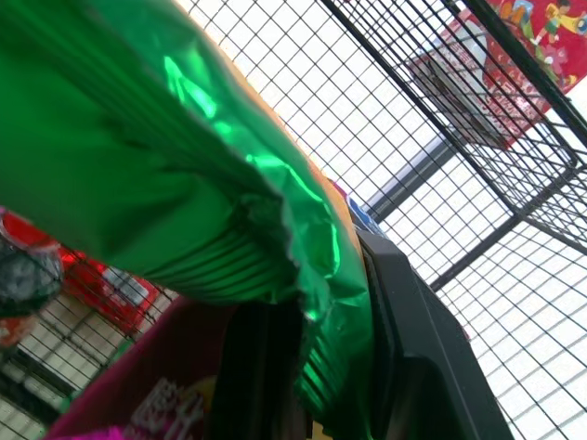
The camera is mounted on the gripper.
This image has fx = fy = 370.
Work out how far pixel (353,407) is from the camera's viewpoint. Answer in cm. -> 6.3 cm.
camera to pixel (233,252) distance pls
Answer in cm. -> 6.1 cm.
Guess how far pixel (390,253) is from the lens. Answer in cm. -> 7.4 cm.
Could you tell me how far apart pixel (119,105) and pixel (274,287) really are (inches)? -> 1.4 in.
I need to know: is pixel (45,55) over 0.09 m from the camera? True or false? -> False.
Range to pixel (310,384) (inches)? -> 2.4 in.
